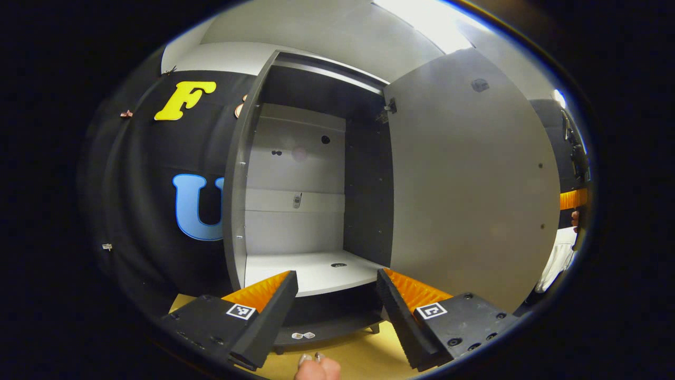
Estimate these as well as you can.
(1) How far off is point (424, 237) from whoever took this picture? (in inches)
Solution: 12.2
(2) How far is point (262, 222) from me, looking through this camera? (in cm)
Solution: 46.9
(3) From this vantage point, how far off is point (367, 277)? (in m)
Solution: 0.341
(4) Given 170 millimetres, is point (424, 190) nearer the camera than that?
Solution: nope
